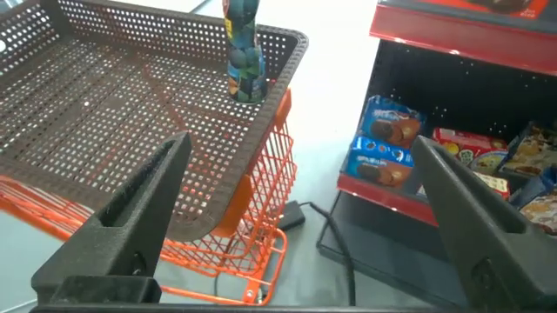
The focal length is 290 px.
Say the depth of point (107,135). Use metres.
0.413 metres

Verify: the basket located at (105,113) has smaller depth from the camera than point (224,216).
No

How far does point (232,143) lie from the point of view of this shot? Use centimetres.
39.5 centimetres

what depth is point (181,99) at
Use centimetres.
45.3 centimetres

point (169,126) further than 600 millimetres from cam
No

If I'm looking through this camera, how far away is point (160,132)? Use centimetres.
41.2 centimetres

